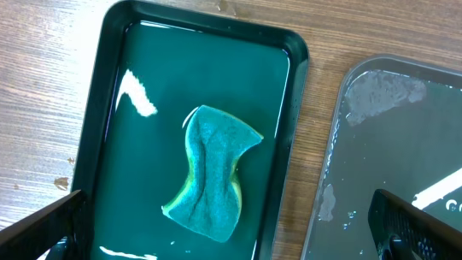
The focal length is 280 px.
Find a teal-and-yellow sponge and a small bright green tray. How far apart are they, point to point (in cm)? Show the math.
Teal-and-yellow sponge: at (210, 175), depth ≈ 25.5 cm
Small bright green tray: at (104, 90), depth ≈ 26.8 cm
Difference across the image ≈ 13.1 cm
Depth difference = 26.8 − 25.5 = 1.3 cm
Straight-line distance = √(difference across the image² + depth difference²) = √(13.1² + 1.3²) = 13.2 cm
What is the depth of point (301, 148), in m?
0.289
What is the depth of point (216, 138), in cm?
25.4
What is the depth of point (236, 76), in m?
0.284
